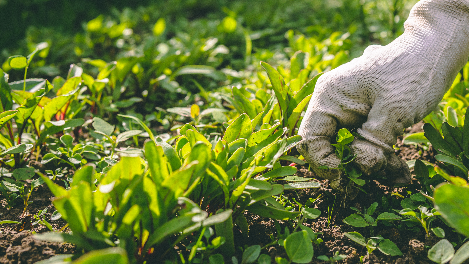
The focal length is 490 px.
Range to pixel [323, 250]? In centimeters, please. Pixel [323, 250] has a depth from the camera of 32.6cm.
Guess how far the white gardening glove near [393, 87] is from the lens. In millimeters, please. The distance from the camera to the white gardening glove near [393, 87] is 360mm.
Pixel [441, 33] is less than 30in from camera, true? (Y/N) Y
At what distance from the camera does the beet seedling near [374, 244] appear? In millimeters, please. Measured from the camera, the beet seedling near [374, 244] is 324mm away.
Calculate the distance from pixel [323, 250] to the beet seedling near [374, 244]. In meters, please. The vector from pixel [323, 250] to the beet seedling near [374, 244] has a length of 0.034m.
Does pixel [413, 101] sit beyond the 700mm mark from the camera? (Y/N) N
